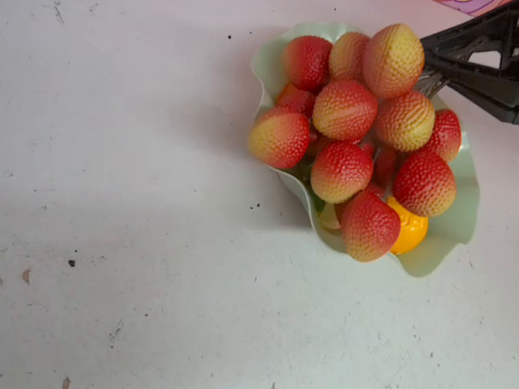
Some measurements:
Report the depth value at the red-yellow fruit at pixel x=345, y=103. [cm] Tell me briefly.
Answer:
The depth of the red-yellow fruit at pixel x=345, y=103 is 26.3 cm.
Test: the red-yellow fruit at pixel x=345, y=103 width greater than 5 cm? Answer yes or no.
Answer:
No.
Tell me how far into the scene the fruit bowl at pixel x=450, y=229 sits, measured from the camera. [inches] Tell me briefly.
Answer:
Measured from the camera, the fruit bowl at pixel x=450, y=229 is 14.1 in away.
